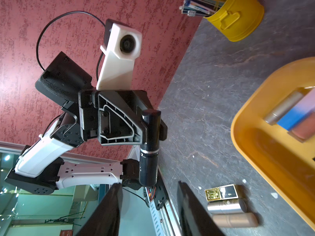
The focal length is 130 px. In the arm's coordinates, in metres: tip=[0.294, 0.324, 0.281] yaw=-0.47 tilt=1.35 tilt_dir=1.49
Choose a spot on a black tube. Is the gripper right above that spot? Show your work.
Black tube: pixel (149, 147)
Where the gripper would land: (300, 212)
Error right in the image ≈ -0.009 m
Error up in the image ≈ 0.038 m
Image right, in the arm's axes = (cos(yaw), sin(yaw)) = (cos(-0.47), sin(-0.47)) = (0.892, -0.453)
Image up, in the arm's axes = (-sin(yaw), cos(yaw)) = (0.453, 0.892)
Move = error right * image right + error up * image up = -0.009 * (0.892, -0.453) + 0.038 * (0.453, 0.892) = (0.009, 0.038) m
Target = tip + move = (0.294, 0.324) + (0.009, 0.038) = (0.303, 0.362) m
Length of the move = sqrt(0.009^2 + 0.038^2) = 0.039 m
Lined up (within 0.02 m)? 0.039 >= 0.02, so no
